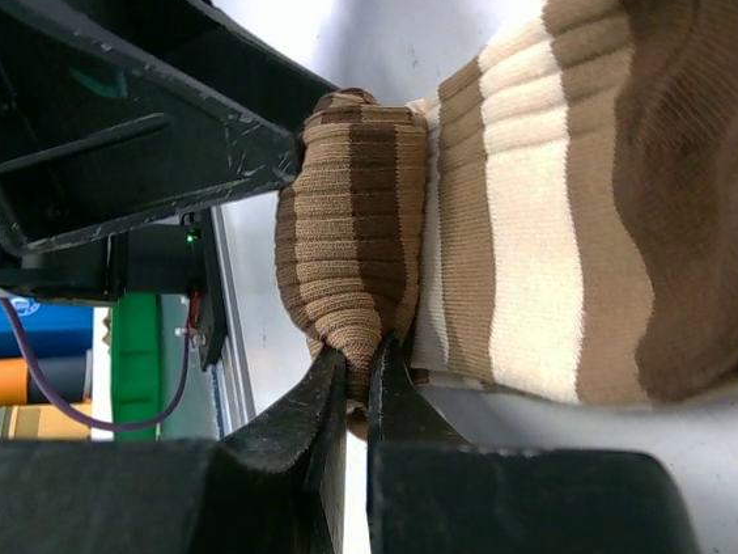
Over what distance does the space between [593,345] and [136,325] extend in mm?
759

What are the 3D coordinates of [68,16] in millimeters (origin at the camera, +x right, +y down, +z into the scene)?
(-74, -64, 128)

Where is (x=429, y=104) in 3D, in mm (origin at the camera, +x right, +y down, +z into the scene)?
(16, -47, 139)

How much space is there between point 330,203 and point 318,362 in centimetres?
4.0

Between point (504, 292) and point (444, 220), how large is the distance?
29mm

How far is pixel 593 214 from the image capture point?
0.090 metres

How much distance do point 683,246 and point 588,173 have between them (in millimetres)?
22

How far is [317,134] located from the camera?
13.1cm

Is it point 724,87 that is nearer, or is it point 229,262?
point 724,87

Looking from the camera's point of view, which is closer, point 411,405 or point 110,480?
point 110,480

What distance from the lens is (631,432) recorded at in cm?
9.0

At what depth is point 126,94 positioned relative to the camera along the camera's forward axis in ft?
0.434

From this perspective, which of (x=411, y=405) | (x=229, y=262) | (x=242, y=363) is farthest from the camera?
(x=229, y=262)

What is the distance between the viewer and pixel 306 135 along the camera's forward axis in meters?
0.133

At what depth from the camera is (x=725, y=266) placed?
0.071 meters

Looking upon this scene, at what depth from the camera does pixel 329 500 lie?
6.8 centimetres

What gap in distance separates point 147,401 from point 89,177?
0.695m

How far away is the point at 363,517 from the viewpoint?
0.169 ft

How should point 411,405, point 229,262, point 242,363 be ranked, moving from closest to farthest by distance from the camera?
point 411,405 → point 242,363 → point 229,262

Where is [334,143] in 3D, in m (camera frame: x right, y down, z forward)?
(-0.009, -0.033, 0.129)

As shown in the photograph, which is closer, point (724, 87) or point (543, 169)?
point (724, 87)

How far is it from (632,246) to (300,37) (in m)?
0.220

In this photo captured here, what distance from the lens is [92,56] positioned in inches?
5.14
